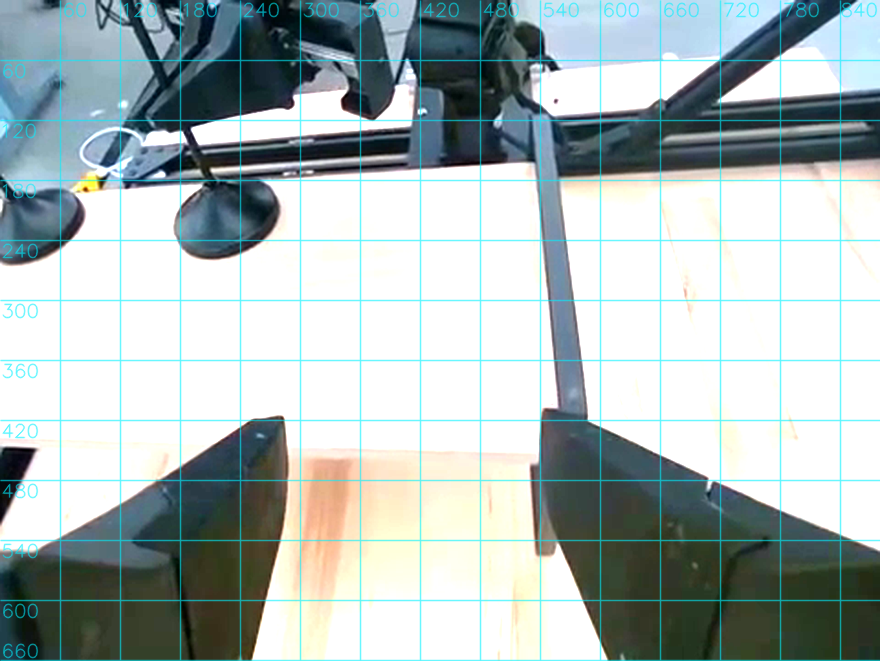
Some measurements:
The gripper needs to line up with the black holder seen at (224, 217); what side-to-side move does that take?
The side offset from the fingertips to the black holder seen at (224, 217) works out to 3.8 in left.
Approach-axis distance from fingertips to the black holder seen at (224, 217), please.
The remaining forward travel before the fingers are even with the black holder seen at (224, 217) is 10.6 in.
